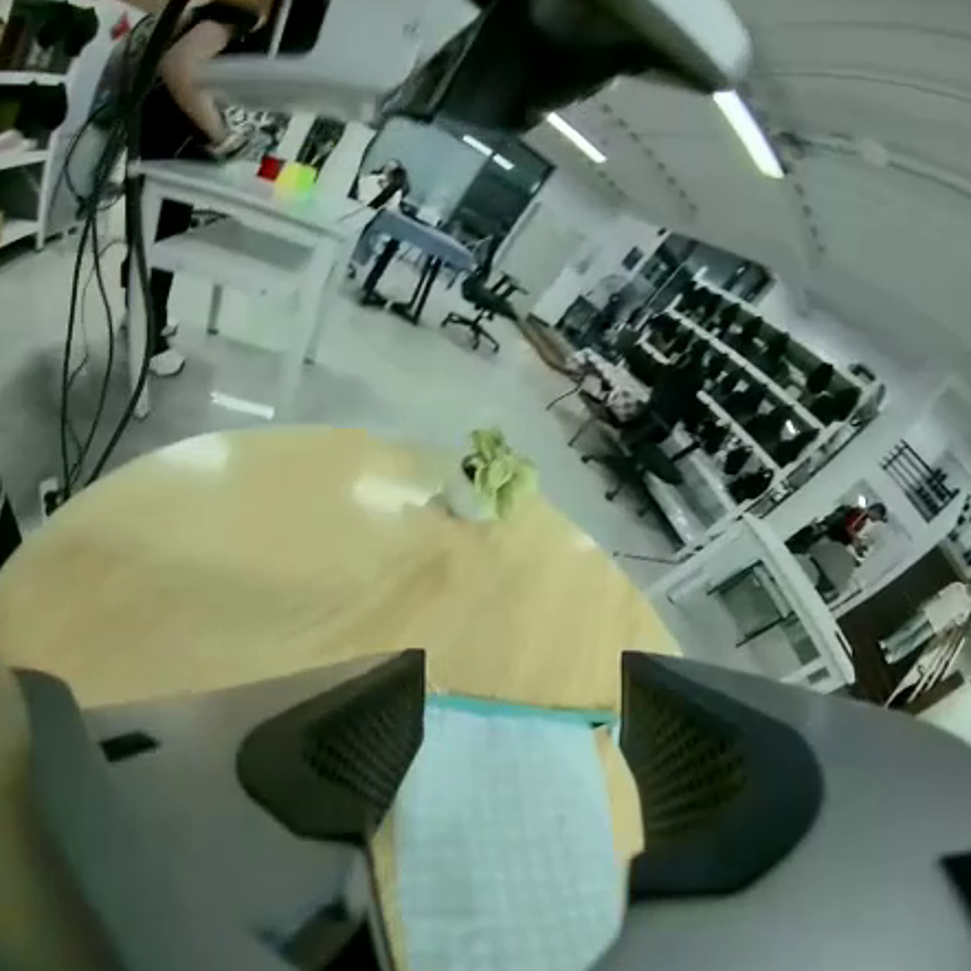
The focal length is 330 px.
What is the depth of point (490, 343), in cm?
344.3
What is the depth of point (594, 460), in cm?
283.6
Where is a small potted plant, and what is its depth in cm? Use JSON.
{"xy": [495, 475], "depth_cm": 26.1}
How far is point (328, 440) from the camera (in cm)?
26.7
